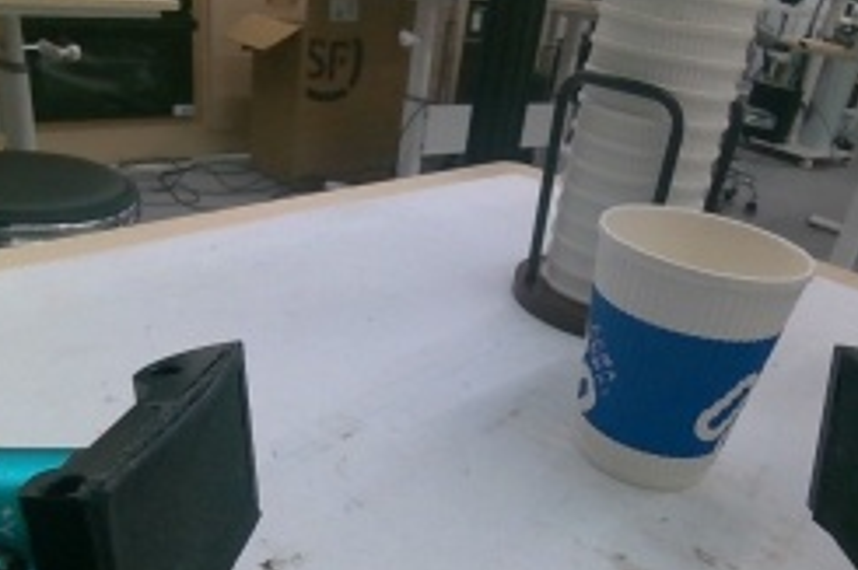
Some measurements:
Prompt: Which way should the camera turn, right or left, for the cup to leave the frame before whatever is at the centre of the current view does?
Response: left

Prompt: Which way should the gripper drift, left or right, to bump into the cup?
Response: right

